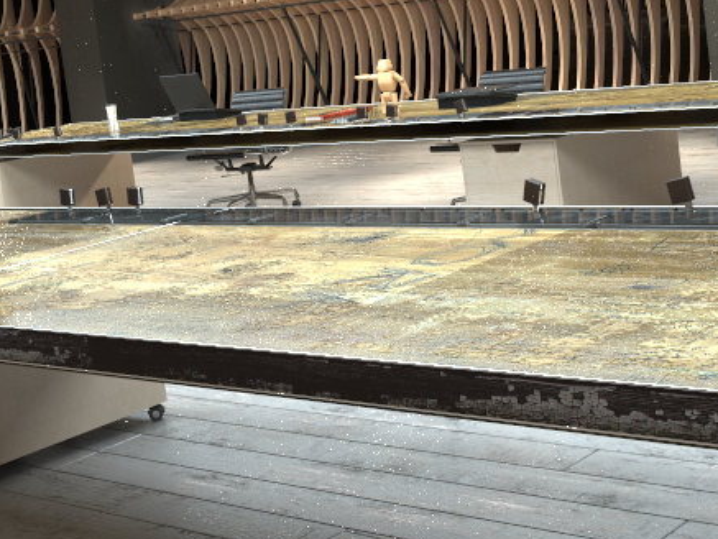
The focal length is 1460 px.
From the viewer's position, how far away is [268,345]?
2.88 m

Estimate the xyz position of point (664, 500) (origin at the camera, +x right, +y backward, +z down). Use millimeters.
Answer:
(794, -3875, 595)

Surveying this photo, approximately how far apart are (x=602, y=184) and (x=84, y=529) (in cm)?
369

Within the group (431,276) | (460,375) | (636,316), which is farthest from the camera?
(431,276)

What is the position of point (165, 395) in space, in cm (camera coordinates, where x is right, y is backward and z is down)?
(-69, -526, 44)

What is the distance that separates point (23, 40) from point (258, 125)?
27.5ft

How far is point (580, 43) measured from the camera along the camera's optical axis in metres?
12.7

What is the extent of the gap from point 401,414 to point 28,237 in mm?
1387

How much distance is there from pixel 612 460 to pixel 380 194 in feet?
20.6

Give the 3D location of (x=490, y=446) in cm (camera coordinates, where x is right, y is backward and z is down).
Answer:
(40, -450, 53)

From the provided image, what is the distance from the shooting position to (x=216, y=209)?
4980mm

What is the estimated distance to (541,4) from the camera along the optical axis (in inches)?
506

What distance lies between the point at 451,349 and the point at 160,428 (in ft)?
8.77

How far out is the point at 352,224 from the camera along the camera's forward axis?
13.8 feet

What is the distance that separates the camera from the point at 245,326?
10.1 feet

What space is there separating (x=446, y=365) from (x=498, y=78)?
638 centimetres

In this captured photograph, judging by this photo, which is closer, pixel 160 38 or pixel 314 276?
pixel 314 276

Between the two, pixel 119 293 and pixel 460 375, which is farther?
pixel 119 293

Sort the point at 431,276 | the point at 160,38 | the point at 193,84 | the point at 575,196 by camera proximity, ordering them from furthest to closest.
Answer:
the point at 160,38 → the point at 193,84 → the point at 575,196 → the point at 431,276

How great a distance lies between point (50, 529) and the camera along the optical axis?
4.26 metres

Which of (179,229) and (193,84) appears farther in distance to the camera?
(193,84)

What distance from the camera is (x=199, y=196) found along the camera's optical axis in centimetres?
1166

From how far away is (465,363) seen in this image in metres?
2.55
